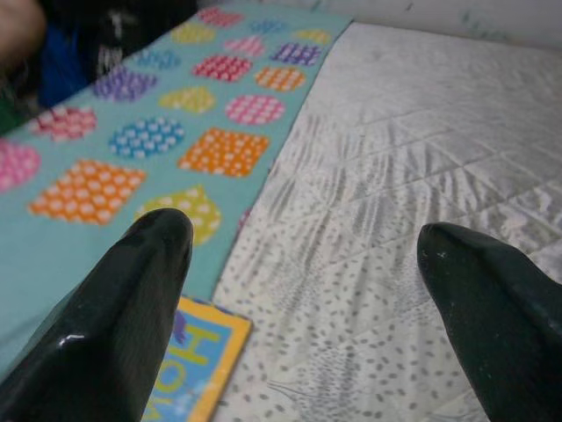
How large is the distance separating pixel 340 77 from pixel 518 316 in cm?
93.0

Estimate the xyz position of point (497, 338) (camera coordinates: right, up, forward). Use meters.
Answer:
(0.041, -0.024, 0.068)

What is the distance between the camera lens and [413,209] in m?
0.558

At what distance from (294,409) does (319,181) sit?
35.6 centimetres

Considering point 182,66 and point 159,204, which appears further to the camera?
point 182,66

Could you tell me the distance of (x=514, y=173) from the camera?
64.2 cm

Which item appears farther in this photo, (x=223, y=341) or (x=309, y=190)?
(x=309, y=190)

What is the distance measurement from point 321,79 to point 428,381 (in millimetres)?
740

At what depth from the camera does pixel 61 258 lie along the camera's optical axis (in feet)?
1.494

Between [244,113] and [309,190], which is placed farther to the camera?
[244,113]

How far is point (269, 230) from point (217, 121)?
327 millimetres

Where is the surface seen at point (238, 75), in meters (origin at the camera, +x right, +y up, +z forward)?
(-0.115, 0.344, 0.890)

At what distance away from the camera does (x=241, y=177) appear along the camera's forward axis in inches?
23.71

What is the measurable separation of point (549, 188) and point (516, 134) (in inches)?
7.20

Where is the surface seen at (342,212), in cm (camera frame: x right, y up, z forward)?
(8.9, -0.1, 54.7)

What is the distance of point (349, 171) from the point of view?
622 mm

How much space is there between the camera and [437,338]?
1.317 ft

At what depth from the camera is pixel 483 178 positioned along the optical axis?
0.626 metres

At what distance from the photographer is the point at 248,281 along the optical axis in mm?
449

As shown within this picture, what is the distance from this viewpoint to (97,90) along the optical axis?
2.630 feet

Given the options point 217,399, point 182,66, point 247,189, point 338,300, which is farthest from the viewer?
point 182,66

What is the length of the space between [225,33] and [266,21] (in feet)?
0.597

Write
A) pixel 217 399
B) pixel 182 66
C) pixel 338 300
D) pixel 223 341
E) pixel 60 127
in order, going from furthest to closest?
pixel 182 66
pixel 60 127
pixel 338 300
pixel 223 341
pixel 217 399
